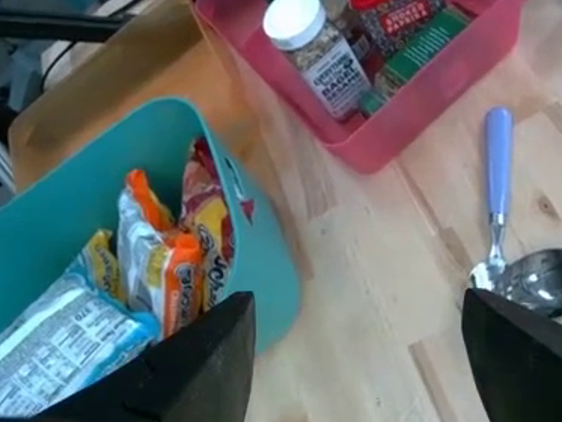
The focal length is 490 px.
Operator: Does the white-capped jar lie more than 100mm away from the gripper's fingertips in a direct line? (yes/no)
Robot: yes
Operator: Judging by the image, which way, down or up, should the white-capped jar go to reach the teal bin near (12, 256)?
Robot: down
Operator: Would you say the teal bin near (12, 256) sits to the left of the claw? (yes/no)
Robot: yes
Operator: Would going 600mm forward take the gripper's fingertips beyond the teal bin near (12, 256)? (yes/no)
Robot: yes
